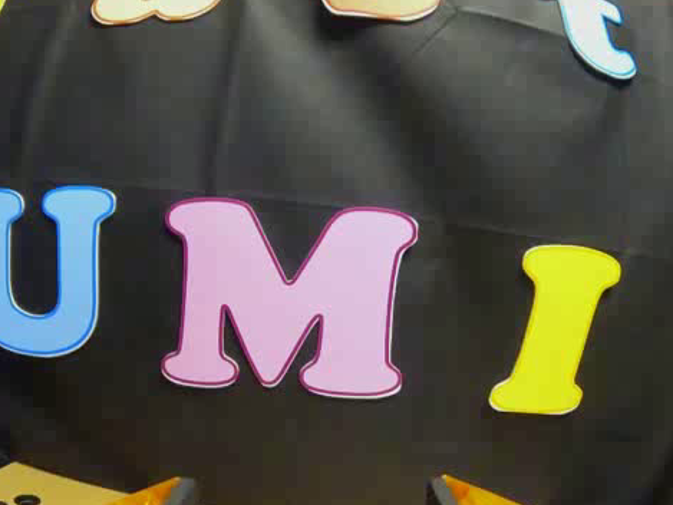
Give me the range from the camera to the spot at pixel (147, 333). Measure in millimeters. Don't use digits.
Six hundred thirty-six millimetres.

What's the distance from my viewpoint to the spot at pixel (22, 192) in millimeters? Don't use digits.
Six hundred twenty millimetres.

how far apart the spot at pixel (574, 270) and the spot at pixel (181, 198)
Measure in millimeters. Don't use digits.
Five hundred ninety-six millimetres.

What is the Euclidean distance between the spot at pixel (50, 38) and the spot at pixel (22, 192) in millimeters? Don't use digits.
Three hundred eleven millimetres.

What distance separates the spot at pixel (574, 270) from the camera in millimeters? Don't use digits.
Six hundred forty-one millimetres.

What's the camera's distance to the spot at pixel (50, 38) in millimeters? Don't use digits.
Five hundred ninety-seven millimetres.

